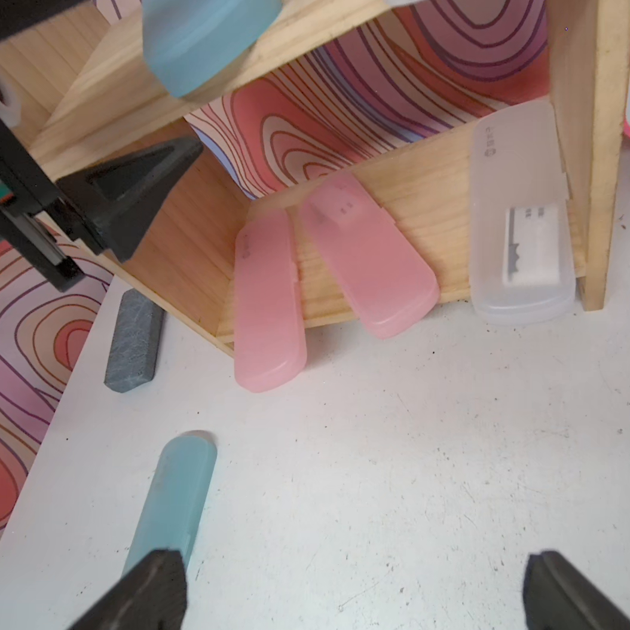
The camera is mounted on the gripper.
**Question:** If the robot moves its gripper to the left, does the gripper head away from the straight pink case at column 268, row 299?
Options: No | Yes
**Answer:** No

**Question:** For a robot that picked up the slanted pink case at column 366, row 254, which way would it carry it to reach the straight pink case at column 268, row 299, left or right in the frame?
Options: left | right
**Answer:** left

